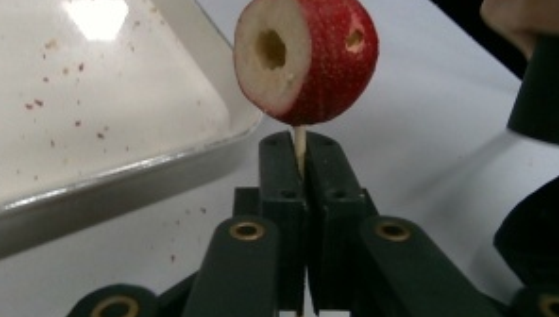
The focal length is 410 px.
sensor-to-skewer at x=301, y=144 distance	93 millimetres
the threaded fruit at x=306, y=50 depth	75 millimetres
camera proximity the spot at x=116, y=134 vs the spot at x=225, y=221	the spot at x=225, y=221
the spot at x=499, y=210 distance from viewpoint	243 millimetres
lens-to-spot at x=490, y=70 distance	385 millimetres
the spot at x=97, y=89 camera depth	151 millimetres
